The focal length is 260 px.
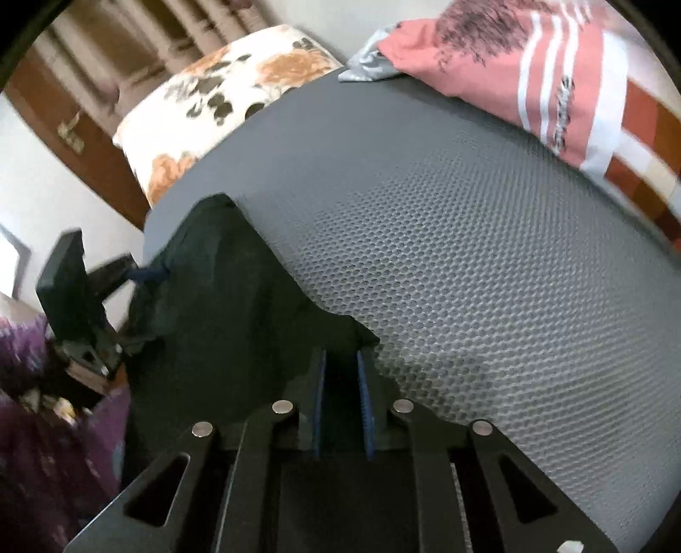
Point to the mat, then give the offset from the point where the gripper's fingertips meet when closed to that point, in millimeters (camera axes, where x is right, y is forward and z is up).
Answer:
(468, 255), offset (76, 12, 55)

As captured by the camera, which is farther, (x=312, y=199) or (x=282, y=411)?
(x=312, y=199)

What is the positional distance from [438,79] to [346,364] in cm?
28.8

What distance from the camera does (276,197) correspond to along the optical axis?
0.234 metres

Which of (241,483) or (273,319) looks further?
(273,319)

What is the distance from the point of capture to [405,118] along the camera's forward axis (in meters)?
0.224

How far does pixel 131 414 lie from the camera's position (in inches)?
6.41

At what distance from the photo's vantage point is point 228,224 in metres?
0.226

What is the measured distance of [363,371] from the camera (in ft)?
0.328

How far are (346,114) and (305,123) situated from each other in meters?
0.057

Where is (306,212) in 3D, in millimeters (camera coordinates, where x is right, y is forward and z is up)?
(-27, 209, 62)

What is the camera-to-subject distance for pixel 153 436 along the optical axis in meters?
0.148

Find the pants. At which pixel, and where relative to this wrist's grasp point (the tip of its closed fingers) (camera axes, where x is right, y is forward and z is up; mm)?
[238, 306], offset (-73, 49, 22)

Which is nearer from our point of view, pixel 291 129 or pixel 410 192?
pixel 410 192

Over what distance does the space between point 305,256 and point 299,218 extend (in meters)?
0.041

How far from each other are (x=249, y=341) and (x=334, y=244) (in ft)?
0.289

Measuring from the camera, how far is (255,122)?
0.369m

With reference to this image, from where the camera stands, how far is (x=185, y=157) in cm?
41.5

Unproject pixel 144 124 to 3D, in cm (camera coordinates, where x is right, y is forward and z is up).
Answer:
(-44.6, 38.6, 37.4)
